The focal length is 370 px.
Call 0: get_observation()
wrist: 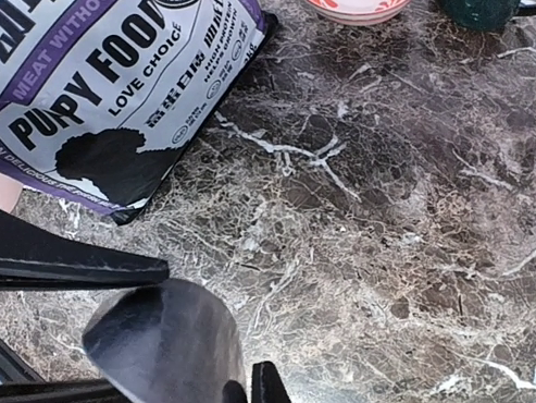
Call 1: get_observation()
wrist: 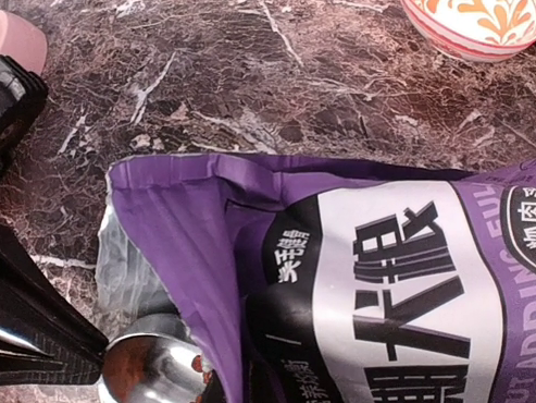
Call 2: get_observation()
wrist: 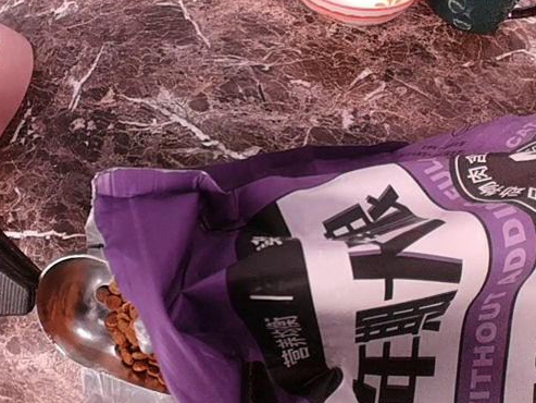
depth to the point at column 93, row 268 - 14.7 centimeters
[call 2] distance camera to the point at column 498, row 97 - 26.5 centimeters
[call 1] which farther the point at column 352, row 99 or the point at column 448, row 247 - the point at column 352, row 99
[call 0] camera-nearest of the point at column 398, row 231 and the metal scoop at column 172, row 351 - the metal scoop at column 172, row 351
